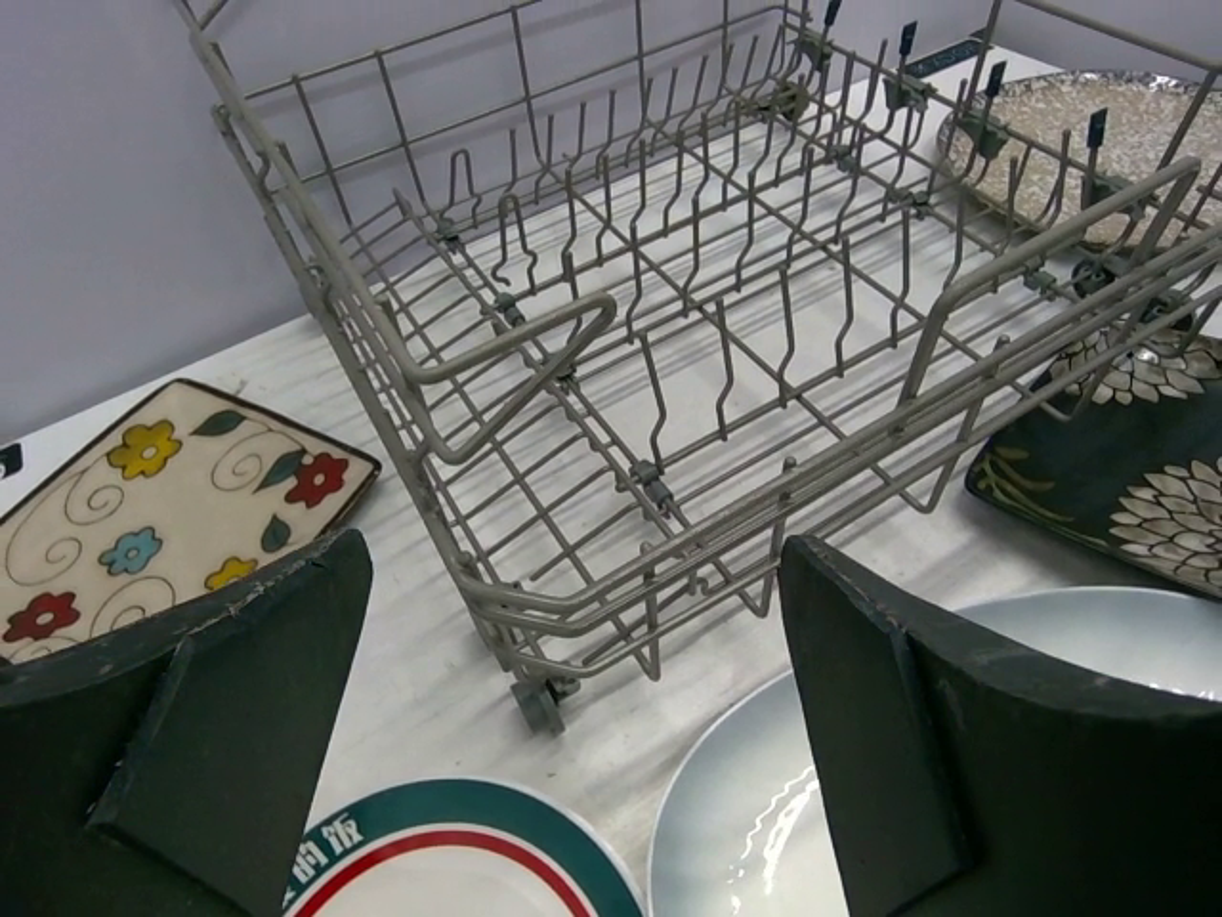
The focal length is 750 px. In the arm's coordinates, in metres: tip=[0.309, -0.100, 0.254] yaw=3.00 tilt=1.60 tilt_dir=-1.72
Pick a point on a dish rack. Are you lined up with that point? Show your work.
Dish rack: at (669, 306)
Going straight down, the gripper lands at: (642, 863)
Error right in the image ~ 0.034 m
Error up in the image ~ 0.370 m
Image right, in the arm's axes = (cos(yaw), sin(yaw)) = (cos(3.00), sin(3.00)) = (-0.990, 0.141)
Image up, in the arm's axes = (-sin(yaw), cos(yaw)) = (-0.141, -0.990)
Move = error right * image right + error up * image up = 0.034 * (-0.990, 0.141) + 0.370 * (-0.141, -0.990) = (-0.086, -0.362) m
Target = tip + move = (0.309, -0.100) + (-0.086, -0.362) = (0.223, -0.462) m
Distance to move = sqrt((-0.086)**2 + (-0.362)**2) = 0.372 m
Lined up (within 0.02 m)? 0.372 >= 0.02, so no
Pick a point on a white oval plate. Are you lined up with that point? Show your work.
White oval plate: at (739, 849)
Going straight down, the gripper lands at: (642, 863)
Error right in the image ~ 0.042 m
Error up in the image ~ 0.002 m
Image right, in the arm's axes = (cos(yaw), sin(yaw)) = (cos(3.00), sin(3.00)) = (-0.990, 0.141)
Image up, in the arm's axes = (-sin(yaw), cos(yaw)) = (-0.141, -0.990)
Move = error right * image right + error up * image up = 0.042 * (-0.990, 0.141) + 0.002 * (-0.141, -0.990) = (-0.042, 0.004) m
Target = tip + move = (0.309, -0.100) + (-0.042, 0.004) = (0.267, -0.096) m
Distance to move = sqrt((-0.042)**2 + 0.004**2) = 0.042 m
Lined up (within 0.02 m)? 0.042 >= 0.02, so no
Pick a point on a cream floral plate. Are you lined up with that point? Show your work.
Cream floral plate: at (205, 486)
Going straight down, the gripper lands at: (642, 863)
Error right in the image ~ -0.280 m
Error up in the image ~ 0.227 m
Image right, in the arm's axes = (cos(yaw), sin(yaw)) = (cos(3.00), sin(3.00)) = (-0.990, 0.141)
Image up, in the arm's axes = (-sin(yaw), cos(yaw)) = (-0.141, -0.990)
Move = error right * image right + error up * image up = -0.280 * (-0.990, 0.141) + 0.227 * (-0.141, -0.990) = (0.245, -0.264) m
Target = tip + move = (0.309, -0.100) + (0.245, -0.264) = (0.554, -0.364) m
Distance to move = sqrt(0.245**2 + (-0.264)**2) = 0.360 m
Lined up (within 0.02 m)? 0.360 >= 0.02, so no
